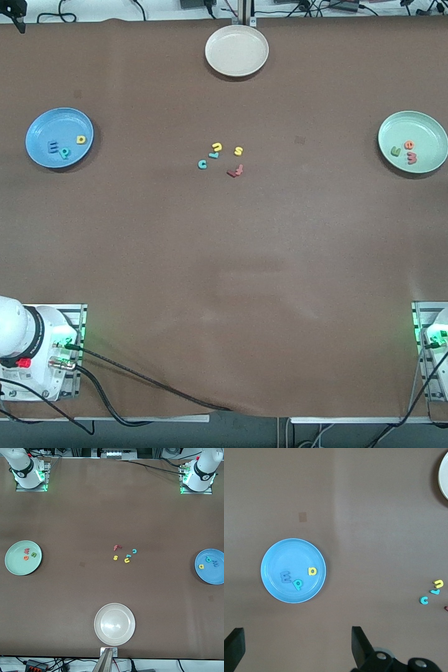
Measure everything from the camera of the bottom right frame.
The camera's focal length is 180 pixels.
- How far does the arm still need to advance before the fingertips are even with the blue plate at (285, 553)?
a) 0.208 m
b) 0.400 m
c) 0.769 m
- b) 0.400 m
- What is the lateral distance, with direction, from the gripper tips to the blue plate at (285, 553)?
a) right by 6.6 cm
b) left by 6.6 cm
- b) left by 6.6 cm
